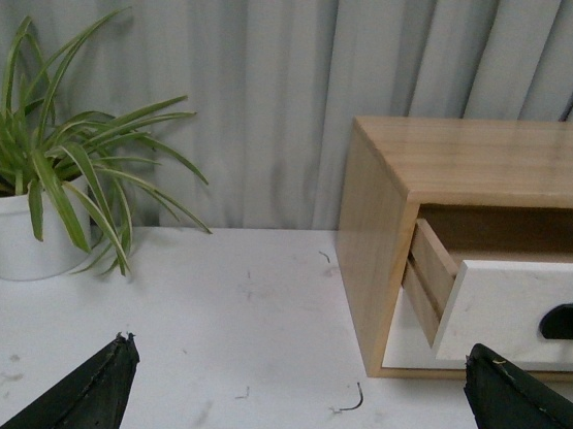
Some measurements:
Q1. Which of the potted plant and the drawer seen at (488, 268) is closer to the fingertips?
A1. It's the drawer that's closer.

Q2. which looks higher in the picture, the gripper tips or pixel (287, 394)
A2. The gripper tips are higher in the picture.

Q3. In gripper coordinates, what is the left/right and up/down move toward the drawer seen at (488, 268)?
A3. Shift 0.129 m right and 0.061 m down.

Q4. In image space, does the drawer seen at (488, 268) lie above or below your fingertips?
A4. The drawer seen at (488, 268) appears above the fingertips in the picture.

